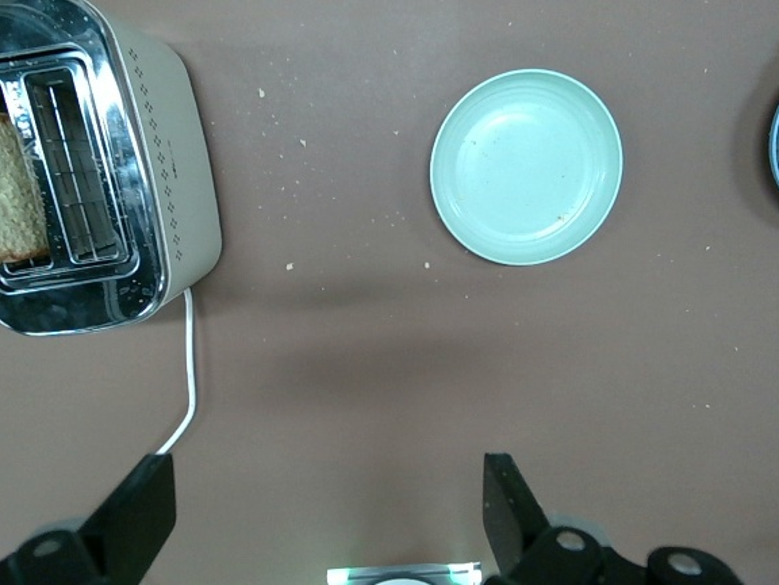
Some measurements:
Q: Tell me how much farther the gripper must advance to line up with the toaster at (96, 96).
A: 22.0 cm
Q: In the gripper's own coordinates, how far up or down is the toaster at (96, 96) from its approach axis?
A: 16.3 cm up
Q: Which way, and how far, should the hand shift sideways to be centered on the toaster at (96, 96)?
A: 18.0 cm to the left
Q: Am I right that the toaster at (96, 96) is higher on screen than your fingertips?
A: yes
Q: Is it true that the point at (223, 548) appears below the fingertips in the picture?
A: yes
